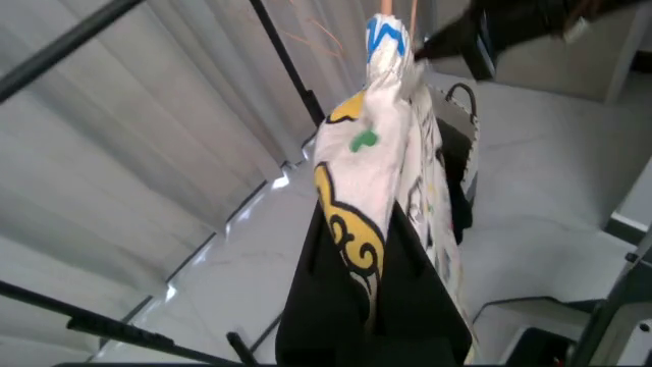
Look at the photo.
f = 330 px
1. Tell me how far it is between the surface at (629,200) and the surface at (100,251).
1.93 m
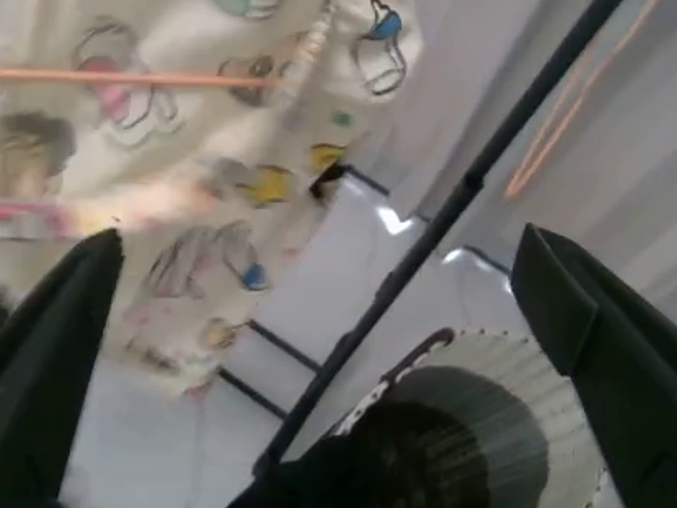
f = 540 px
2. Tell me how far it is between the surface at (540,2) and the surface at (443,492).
1.03 m
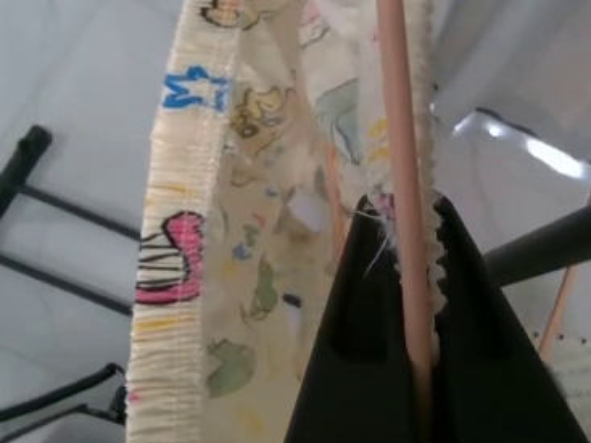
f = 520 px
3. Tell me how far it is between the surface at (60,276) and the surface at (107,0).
0.65 m
